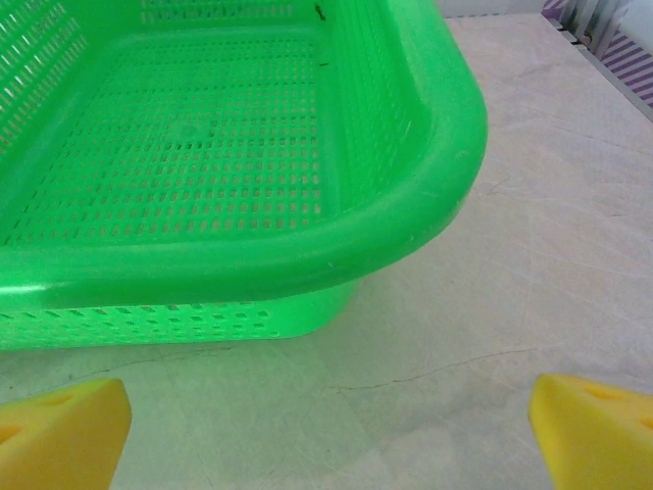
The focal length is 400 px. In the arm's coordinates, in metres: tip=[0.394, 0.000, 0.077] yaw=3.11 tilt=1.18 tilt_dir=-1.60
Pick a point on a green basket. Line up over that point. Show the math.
Green basket: at (216, 160)
Going straight down, the gripper lands at: (331, 466)
Offset right in the image ≈ -0.067 m
Offset up in the image ≈ 0.167 m
Image right, in the arm's axes = (cos(yaw), sin(yaw)) = (cos(3.11), sin(3.11)) = (-1.000, 0.032)
Image up, in the arm's axes = (-sin(yaw), cos(yaw)) = (-0.032, -1.000)
Move = offset right × image right + offset up × image up = -0.067 × (-1.000, 0.032) + 0.167 × (-0.032, -1.000) = (0.062, -0.169) m
New position = tip + move = (0.394, 0.000) + (0.062, -0.169) = (0.456, -0.169) m
Length of the move = √(0.062² + (-0.169)²) = 0.180 m
Lined up before moving (within 0.02 m)? 0.180 ≥ 0.02, so no
